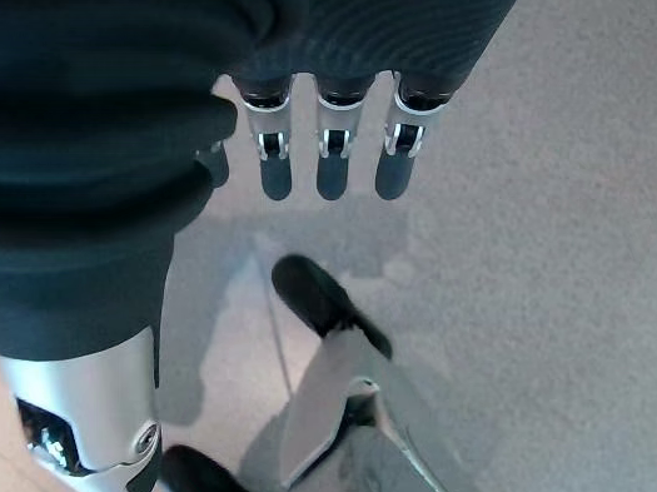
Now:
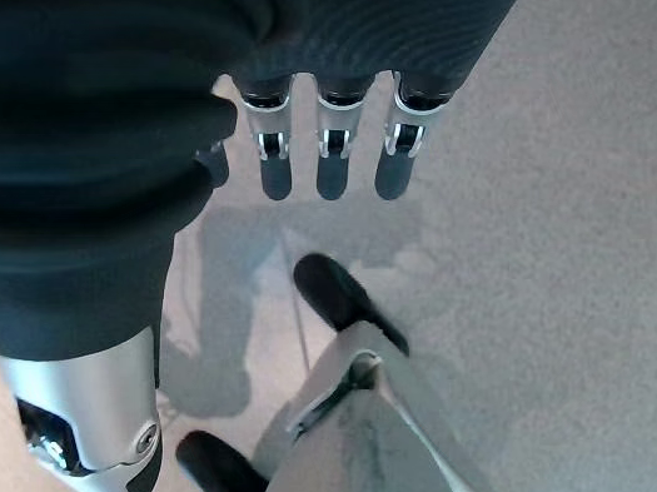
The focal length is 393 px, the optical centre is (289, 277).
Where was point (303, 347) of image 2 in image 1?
[280, 349]
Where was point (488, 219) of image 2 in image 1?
[466, 214]
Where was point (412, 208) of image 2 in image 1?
[390, 207]
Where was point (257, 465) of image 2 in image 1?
[241, 478]
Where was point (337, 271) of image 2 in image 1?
[316, 271]
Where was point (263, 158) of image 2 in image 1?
on the gripper
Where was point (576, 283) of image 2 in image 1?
[556, 275]
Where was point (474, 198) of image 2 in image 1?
[451, 193]
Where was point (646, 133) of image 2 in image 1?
[617, 123]
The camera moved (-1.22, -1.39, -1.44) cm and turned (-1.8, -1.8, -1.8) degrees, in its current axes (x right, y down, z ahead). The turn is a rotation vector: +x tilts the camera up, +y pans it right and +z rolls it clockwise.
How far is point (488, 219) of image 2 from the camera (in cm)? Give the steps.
Match in image 1: (466, 214)
Lens distortion: small
With the camera's turn undone = (466, 214) rotated by (1.8, 1.8, 1.8) degrees = (484, 206)
Shift in y = 206 - 219 = -13 px
Pixels from centre = 206 - 277 = -71 px
Depth = (focal length * move down - pixels from centre * move ahead) / shift = (393 * (-1.39) - (-71) * (-1.44)) / (-13) = (-546.27 - 102.24) / (-13) = -648.51 / (-13) = 49.9 cm
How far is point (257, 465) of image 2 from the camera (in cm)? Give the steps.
Match in image 1: (241, 478)
Lens distortion: small
With the camera's turn undone = (241, 478) rotated by (1.8, 1.8, 1.8) degrees = (248, 461)
Shift in x = 248 - 257 = -9 px, too small to triangulate
Depth by eye: about 59.3 cm
